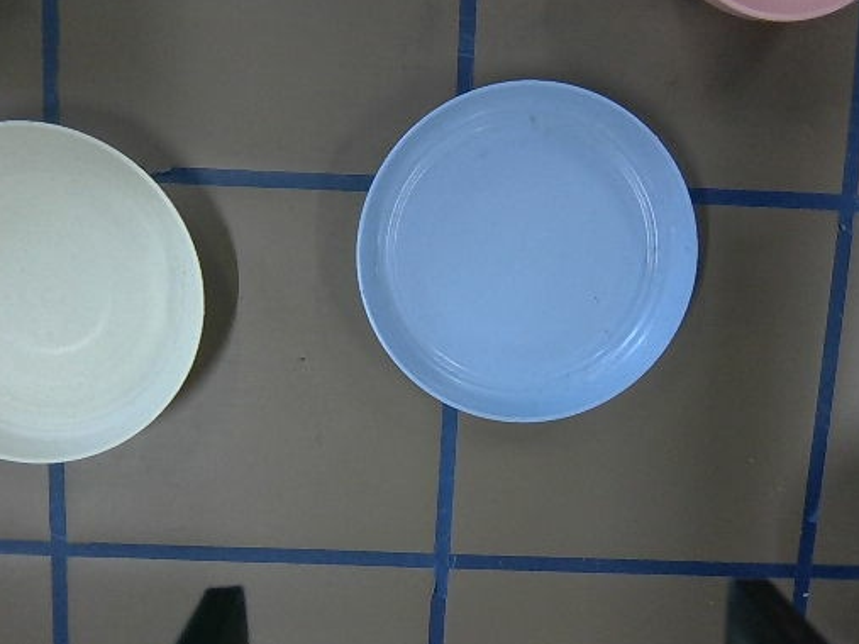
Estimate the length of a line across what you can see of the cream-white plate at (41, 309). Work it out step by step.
Physical span ≈ 20.1 cm
Edges: (40, 124), (40, 461)
Span in pixels = 461 - 124 = 337 px
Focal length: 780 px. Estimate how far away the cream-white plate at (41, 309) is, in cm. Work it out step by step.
Depth = focal length * physical span / span in pixels = 780 * 20.1 / 337 = 46.5 cm
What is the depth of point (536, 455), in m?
0.508
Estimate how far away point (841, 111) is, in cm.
48.1
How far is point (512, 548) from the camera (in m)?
0.515
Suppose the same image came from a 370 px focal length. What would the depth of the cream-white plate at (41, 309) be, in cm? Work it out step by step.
Depth = focal length * physical span / span in pixels = 370 * 20.1 / 337 = 22.1 cm
